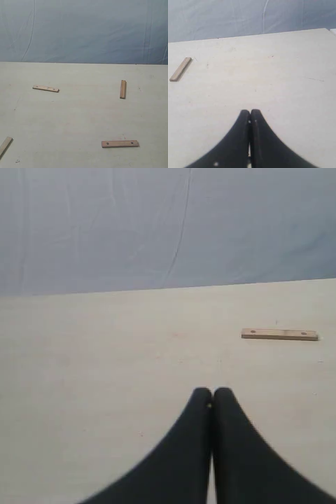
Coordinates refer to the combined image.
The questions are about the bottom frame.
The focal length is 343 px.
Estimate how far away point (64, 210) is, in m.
0.75
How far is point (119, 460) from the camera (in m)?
0.34
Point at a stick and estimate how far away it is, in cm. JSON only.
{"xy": [278, 334], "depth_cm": 52.5}
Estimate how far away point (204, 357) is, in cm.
48.6
